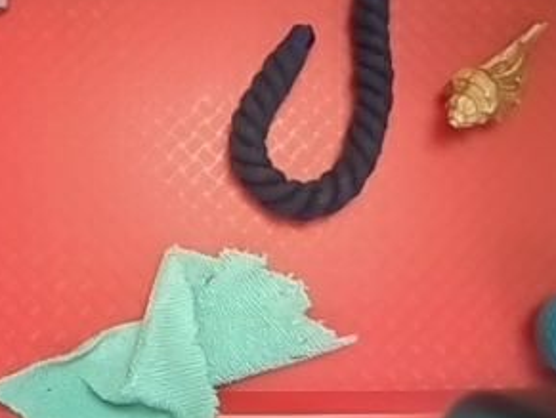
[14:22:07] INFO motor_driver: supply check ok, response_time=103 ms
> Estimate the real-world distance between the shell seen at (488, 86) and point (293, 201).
10.4 centimetres
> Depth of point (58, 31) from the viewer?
30.9 centimetres
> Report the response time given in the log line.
103 ms
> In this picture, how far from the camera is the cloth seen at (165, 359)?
27.5 centimetres
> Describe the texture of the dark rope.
Thick, twisted strands
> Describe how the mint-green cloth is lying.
The cloth is loosely folded over itself.
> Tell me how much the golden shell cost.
Can't tell from the photo
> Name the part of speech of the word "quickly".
The word "quickly" is an adverb.
